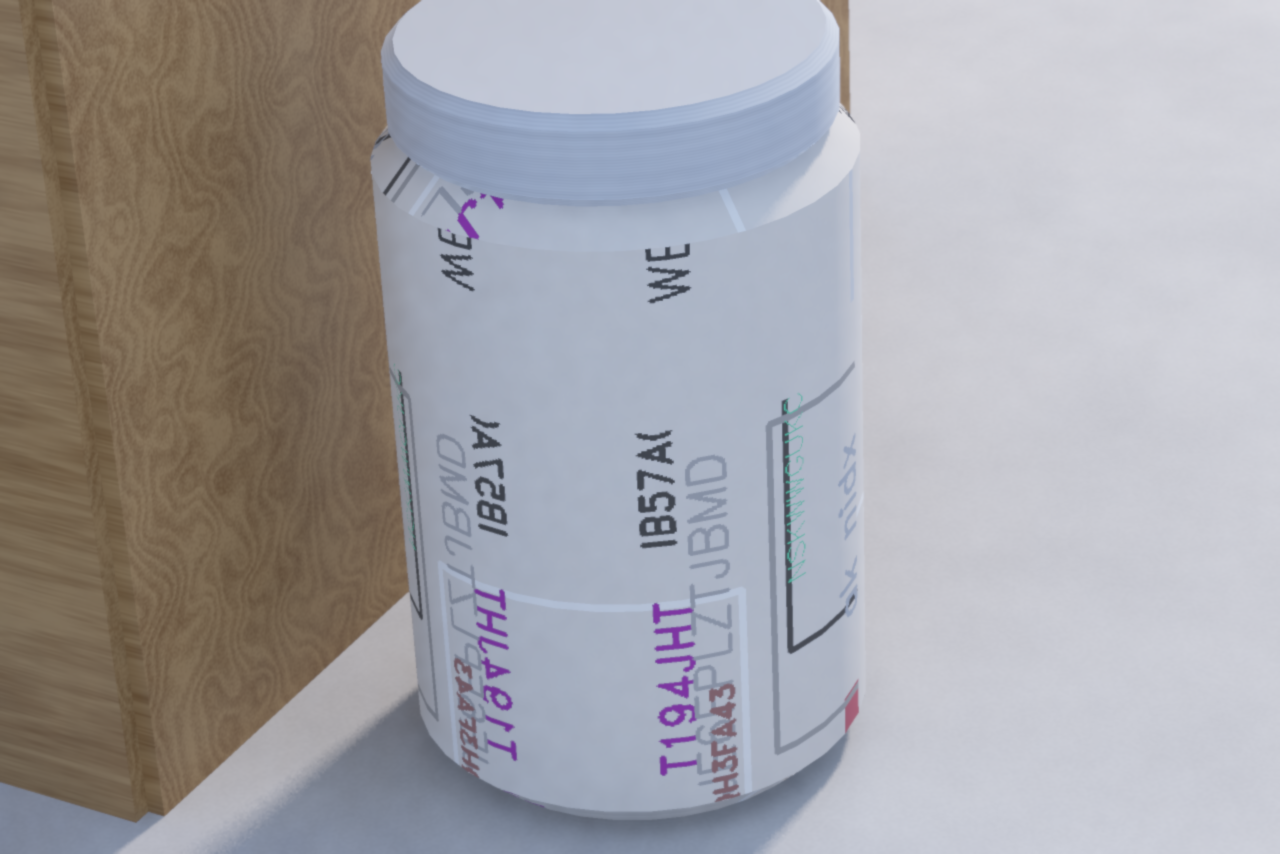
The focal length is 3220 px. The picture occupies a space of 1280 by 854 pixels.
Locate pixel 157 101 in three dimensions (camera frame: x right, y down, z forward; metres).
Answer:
(-0.075, -0.051, 0.501)

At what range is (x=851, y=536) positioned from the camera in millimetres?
531

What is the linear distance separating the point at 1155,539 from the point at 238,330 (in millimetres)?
184

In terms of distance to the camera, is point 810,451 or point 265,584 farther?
point 265,584

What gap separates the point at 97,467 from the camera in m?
0.511

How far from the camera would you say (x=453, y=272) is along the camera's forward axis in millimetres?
490

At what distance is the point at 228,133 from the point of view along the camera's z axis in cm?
52.0

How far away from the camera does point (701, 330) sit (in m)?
0.487

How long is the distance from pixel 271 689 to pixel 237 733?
1.1 centimetres

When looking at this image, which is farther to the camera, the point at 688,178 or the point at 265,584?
the point at 265,584

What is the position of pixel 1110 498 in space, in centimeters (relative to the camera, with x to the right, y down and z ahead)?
(9.1, 1.4, 62.2)

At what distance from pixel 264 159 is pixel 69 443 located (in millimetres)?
59

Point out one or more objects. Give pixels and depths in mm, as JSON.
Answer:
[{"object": "jar", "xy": [626, 392], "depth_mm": 490}]

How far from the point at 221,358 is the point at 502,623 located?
0.213ft

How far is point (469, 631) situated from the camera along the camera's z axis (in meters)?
0.523

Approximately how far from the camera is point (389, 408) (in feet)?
1.913

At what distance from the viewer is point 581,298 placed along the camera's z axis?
0.483 m

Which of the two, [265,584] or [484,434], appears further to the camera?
[265,584]
